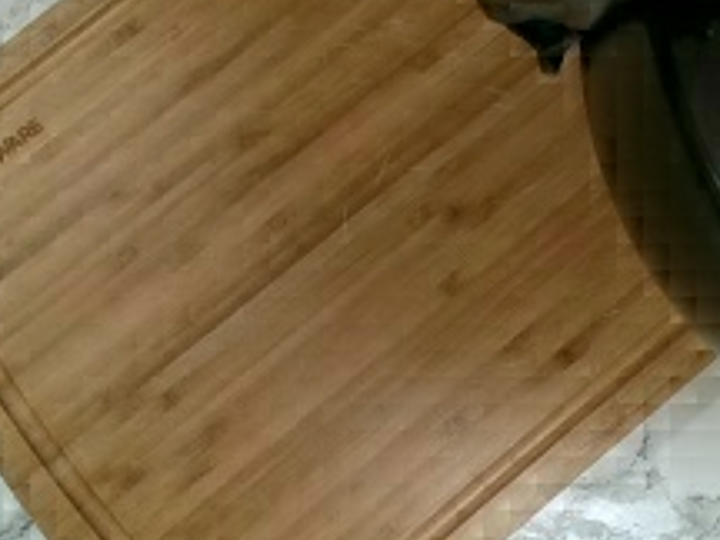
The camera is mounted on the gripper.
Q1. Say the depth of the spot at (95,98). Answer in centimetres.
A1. I'd estimate 44.8 centimetres.

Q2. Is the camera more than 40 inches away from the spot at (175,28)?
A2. Nope

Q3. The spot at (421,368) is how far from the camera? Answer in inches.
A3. 16.1 inches.

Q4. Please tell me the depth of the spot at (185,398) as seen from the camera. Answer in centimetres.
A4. I'd say 41.8 centimetres.

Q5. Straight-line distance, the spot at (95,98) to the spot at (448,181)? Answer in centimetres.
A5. About 15.8 centimetres, straight-line.

